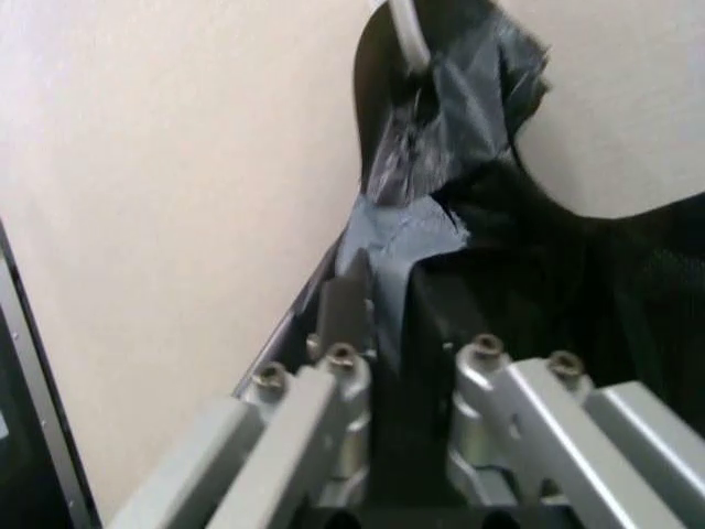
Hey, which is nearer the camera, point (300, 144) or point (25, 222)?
point (300, 144)
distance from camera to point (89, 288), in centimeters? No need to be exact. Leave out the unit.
40
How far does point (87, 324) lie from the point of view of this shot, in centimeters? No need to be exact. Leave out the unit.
43
